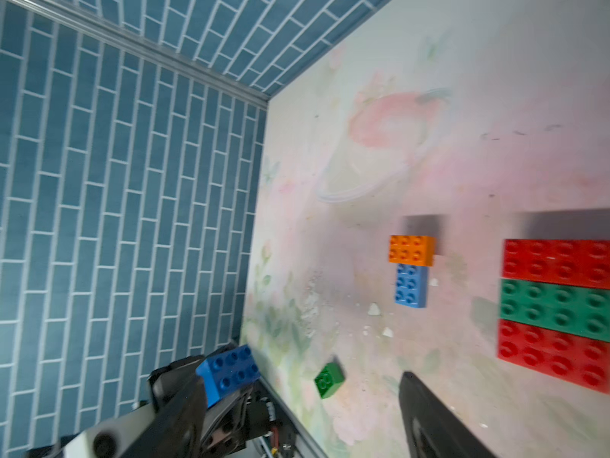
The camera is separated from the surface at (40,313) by 560 mm.
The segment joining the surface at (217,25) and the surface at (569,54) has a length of 615 mm.
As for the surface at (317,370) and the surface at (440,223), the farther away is the surface at (317,370).
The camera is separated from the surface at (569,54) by 247 mm.
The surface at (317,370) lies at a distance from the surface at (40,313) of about 638 mm.
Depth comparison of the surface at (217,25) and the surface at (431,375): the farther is the surface at (217,25).
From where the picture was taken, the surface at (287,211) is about 633 mm away.
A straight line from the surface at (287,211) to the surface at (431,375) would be 430 mm long.
